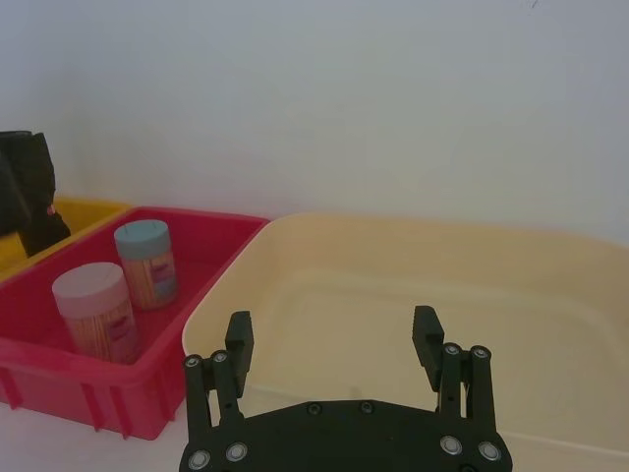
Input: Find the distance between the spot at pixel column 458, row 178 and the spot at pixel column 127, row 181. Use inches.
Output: about 15.5 inches
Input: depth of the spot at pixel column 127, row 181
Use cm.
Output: about 48.6 centimeters
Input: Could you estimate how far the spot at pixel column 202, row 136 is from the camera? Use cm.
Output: about 43.8 centimeters
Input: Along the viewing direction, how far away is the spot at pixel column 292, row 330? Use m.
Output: about 0.371 meters
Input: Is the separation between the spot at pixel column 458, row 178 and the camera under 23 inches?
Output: yes
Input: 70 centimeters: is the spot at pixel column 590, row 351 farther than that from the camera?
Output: no
